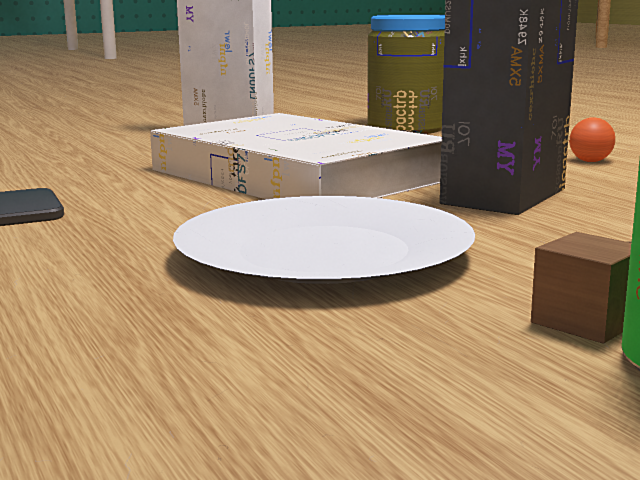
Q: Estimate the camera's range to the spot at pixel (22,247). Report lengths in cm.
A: 53.5 centimetres
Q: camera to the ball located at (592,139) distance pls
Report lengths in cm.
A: 75.4 centimetres
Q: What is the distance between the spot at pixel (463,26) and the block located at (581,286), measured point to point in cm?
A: 26.4 centimetres
